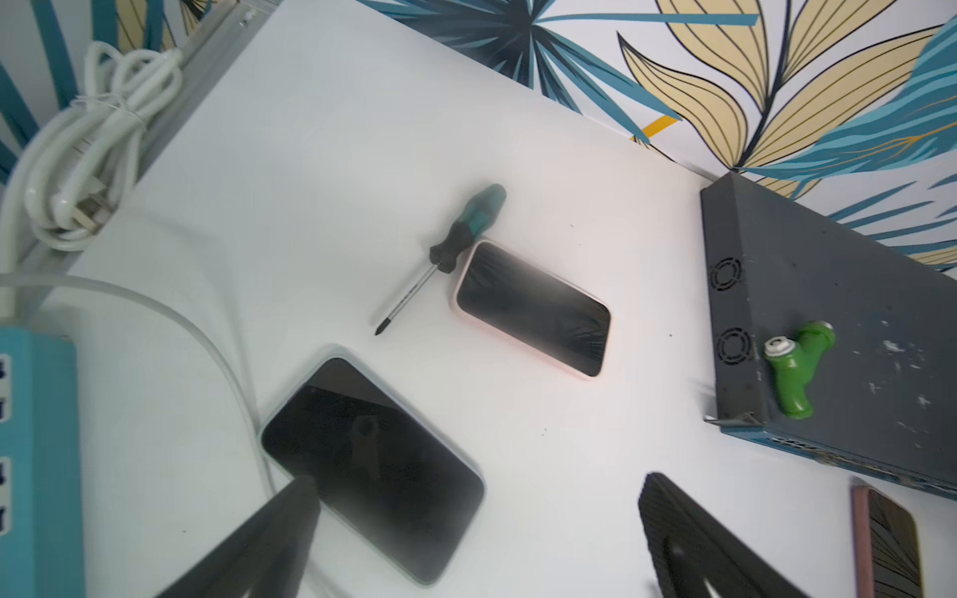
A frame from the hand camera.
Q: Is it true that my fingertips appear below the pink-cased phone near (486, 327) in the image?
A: yes
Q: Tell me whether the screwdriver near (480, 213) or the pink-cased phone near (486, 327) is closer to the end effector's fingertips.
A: the pink-cased phone
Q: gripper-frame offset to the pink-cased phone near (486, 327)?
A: right by 0.8 cm, down by 6.3 cm and forward by 18.4 cm
